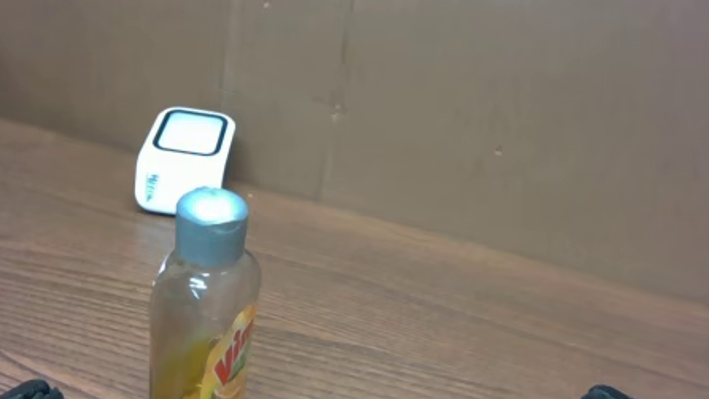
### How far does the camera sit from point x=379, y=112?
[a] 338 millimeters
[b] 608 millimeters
[b] 608 millimeters

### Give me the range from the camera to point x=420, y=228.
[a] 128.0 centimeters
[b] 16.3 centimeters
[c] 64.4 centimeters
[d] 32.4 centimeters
[c] 64.4 centimeters

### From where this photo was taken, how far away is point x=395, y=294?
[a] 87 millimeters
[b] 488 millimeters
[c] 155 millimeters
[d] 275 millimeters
[b] 488 millimeters

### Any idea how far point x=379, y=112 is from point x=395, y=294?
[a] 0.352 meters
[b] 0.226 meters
[b] 0.226 meters

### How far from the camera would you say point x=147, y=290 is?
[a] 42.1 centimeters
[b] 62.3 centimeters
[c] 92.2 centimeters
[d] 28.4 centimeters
[a] 42.1 centimeters

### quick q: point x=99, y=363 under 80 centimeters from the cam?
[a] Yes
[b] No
[a] Yes

